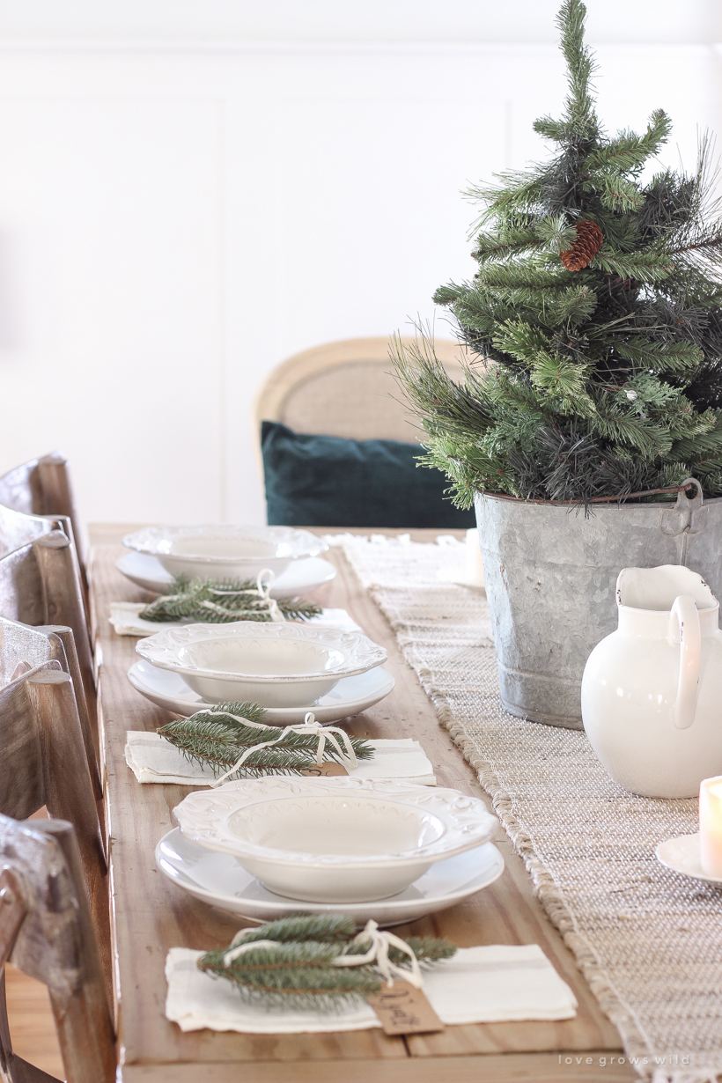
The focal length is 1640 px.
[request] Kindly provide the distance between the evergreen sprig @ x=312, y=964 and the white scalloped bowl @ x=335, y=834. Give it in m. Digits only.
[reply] 0.22
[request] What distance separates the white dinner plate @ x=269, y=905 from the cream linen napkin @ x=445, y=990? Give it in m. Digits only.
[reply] 0.15
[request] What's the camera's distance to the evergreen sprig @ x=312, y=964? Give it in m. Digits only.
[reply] 1.21
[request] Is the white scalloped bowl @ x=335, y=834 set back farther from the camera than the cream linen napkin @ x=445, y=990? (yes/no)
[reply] Yes.
